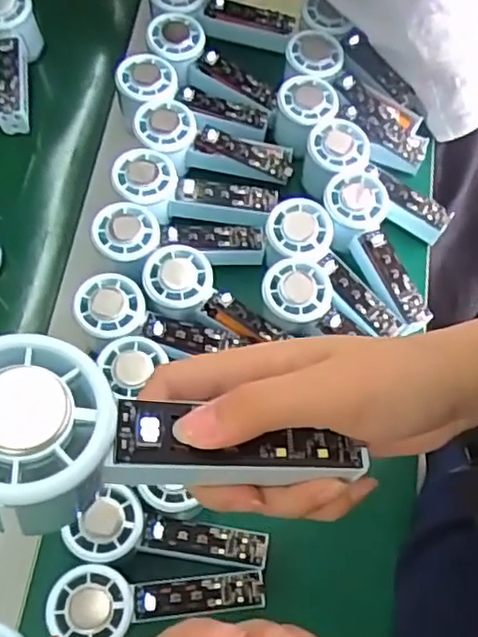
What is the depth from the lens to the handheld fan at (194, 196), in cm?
61.6
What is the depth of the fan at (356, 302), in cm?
59.4
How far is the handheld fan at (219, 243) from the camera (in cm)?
59.7
